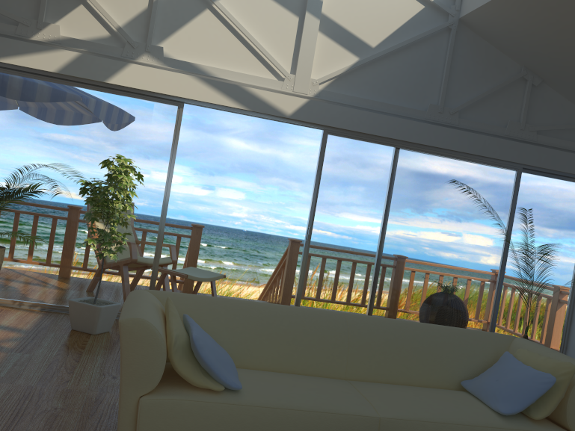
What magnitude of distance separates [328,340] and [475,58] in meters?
3.87

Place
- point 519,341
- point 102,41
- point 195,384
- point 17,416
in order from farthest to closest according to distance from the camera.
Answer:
point 102,41
point 519,341
point 17,416
point 195,384

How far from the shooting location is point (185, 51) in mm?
5897

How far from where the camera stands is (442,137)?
247 inches

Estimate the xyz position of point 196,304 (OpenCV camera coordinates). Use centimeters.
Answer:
(-49, 48, 360)

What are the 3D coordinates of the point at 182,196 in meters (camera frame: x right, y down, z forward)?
(-1.95, -0.34, 12.41)

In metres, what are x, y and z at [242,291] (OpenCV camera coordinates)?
(-0.85, 1.46, 12.70)

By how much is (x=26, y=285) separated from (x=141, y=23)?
2.46 m

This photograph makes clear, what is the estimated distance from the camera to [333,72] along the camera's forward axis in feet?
20.0

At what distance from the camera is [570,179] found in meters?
6.65

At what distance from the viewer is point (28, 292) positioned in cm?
577

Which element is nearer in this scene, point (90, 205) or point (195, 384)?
point (195, 384)

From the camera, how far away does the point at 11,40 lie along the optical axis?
555 cm

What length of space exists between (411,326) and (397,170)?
2649mm

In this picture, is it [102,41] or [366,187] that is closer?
[102,41]

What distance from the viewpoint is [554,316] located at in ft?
22.0

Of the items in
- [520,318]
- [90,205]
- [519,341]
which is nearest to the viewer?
[519,341]

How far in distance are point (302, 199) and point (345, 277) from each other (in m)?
6.56

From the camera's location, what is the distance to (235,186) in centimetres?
1261

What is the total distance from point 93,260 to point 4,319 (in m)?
0.91

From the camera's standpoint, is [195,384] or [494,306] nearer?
[195,384]

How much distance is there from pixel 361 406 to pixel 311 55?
3775mm

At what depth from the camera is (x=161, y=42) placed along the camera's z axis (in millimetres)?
5858
